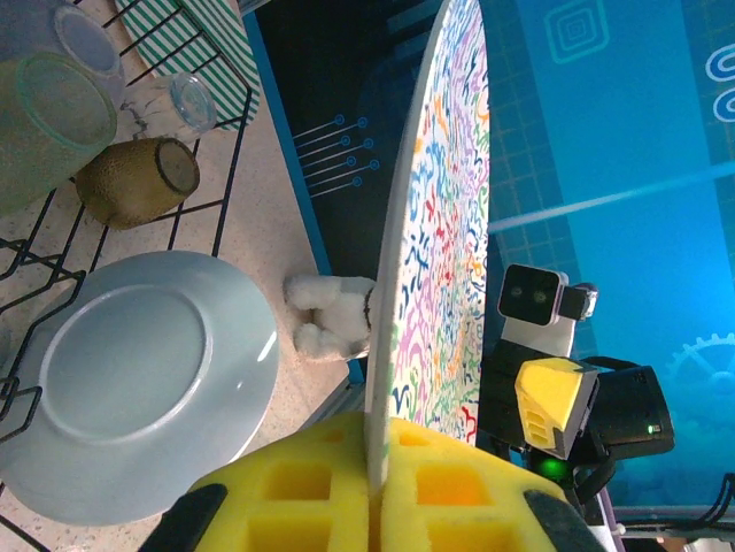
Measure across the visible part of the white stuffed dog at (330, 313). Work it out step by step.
Actual size ≈ 12.0 cm
Edges: (330, 276), (330, 358)
Apparent size = 358 - 276 = 82 px
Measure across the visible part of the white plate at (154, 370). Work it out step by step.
Actual size ≈ 18.9 cm
Edges: (110, 523), (178, 252)
Apparent size = √((178 - 110)² + (523 - 252)²) = 279 px
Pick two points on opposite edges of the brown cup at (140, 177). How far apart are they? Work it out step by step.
Actual size ≈ 9.8 cm
Edges: (86, 209), (188, 150)
Apparent size = √((188 - 86)² + (209 - 150)²) = 118 px
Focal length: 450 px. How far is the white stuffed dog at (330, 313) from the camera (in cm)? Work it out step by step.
Distance from the camera = focal length · actual size / apparent size = 450 · 12.0 / 82 = 65.9 cm
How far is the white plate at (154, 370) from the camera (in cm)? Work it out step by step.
Distance from the camera = focal length · actual size / apparent size = 450 · 18.9 / 279 = 30.5 cm
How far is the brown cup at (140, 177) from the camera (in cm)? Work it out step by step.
Distance from the camera = focal length · actual size / apparent size = 450 · 9.8 / 118 = 37.4 cm
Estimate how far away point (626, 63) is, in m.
0.61
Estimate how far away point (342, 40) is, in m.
0.75
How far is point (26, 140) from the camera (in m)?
0.24
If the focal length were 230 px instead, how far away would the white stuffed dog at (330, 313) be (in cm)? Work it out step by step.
Distance from the camera = focal length · actual size / apparent size = 230 · 12.0 / 82 = 33.7 cm
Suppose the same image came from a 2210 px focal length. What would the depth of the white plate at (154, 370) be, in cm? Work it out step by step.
Distance from the camera = focal length · actual size / apparent size = 2210 · 18.9 / 279 = 149.7 cm
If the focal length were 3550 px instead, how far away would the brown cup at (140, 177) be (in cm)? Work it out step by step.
Distance from the camera = focal length · actual size / apparent size = 3550 · 9.8 / 118 = 294.8 cm
